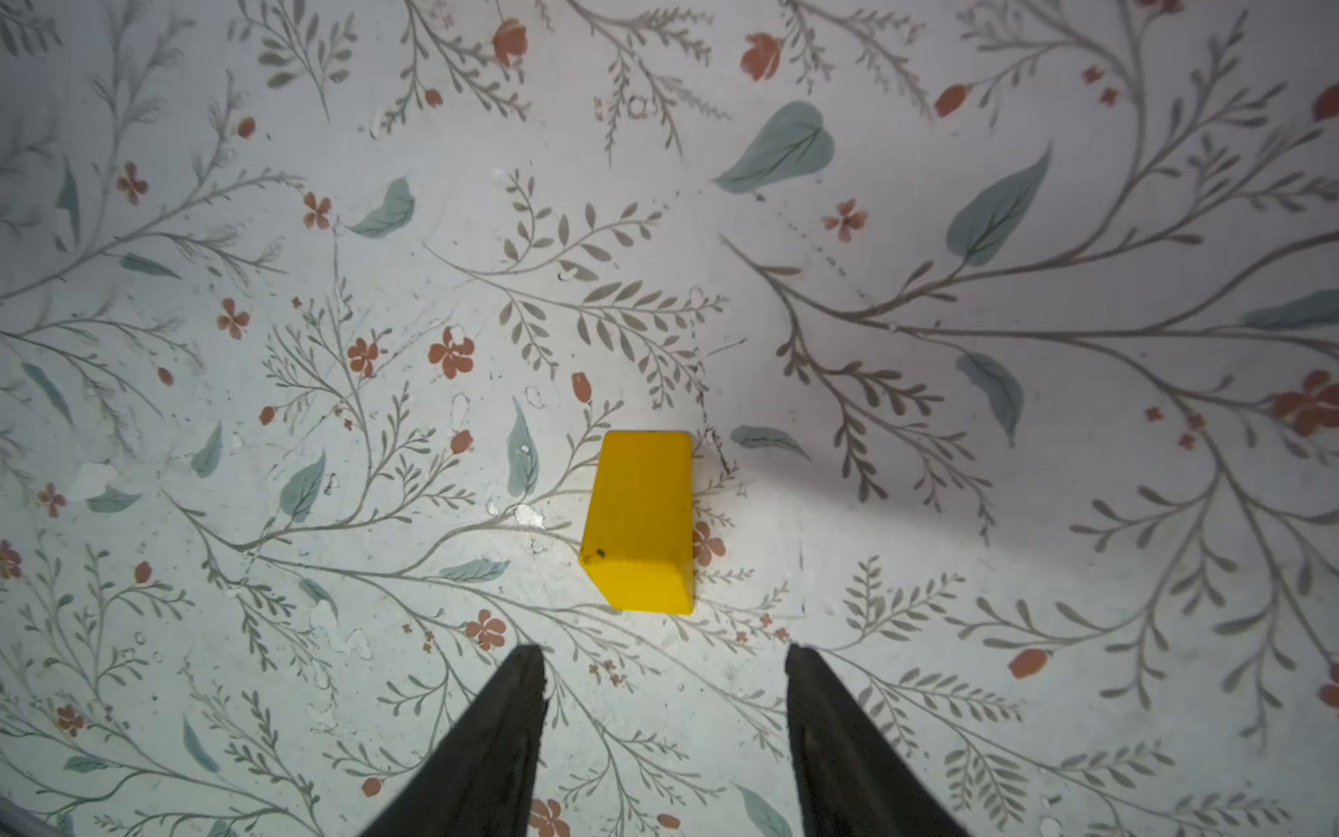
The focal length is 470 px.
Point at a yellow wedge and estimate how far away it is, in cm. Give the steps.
Position in the image: (642, 522)
Edge pixels: (585, 523), (692, 523)
Apparent size = 692 − 585 = 107 px
True size ≈ 3.1 cm
Depth = focal length × true size / apparent size = 470 × 3.1 / 107 = 13.6 cm
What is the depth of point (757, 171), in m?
0.137
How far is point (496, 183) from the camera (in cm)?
15.2
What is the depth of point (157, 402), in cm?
19.0
